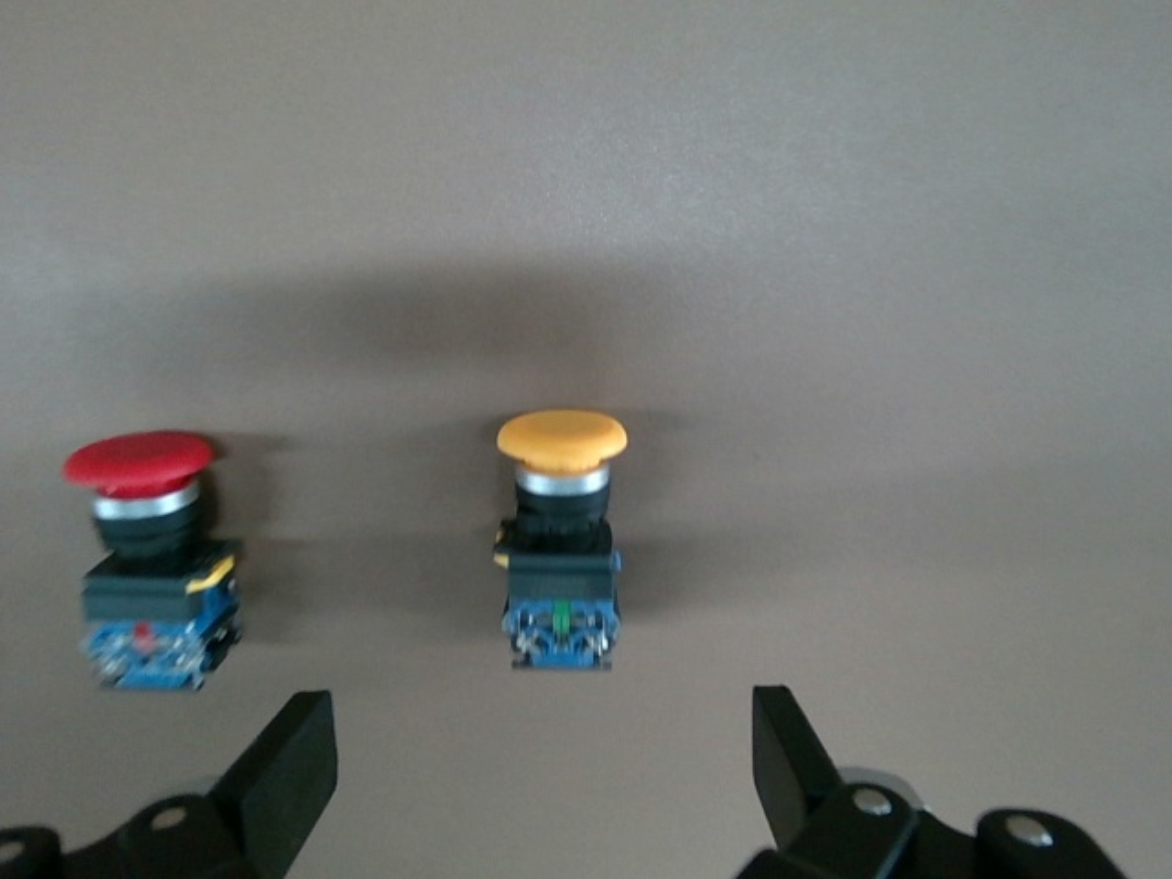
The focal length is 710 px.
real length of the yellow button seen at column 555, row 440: 1.6 inches.
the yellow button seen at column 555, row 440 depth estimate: 8.6 inches.
